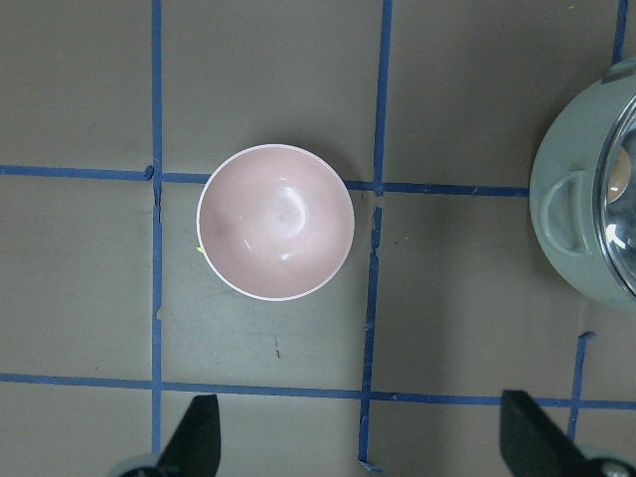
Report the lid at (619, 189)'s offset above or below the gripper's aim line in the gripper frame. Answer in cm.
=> up: 7.6 centimeters
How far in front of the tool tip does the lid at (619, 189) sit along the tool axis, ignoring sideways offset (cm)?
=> 28.5 centimeters
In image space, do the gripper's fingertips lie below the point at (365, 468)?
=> no
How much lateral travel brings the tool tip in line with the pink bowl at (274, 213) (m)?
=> left: 0.062 meters
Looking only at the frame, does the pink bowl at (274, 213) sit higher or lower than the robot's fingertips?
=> higher
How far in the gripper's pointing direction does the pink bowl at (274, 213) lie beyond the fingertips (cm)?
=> 34.2 centimeters
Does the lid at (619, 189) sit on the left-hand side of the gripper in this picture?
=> no
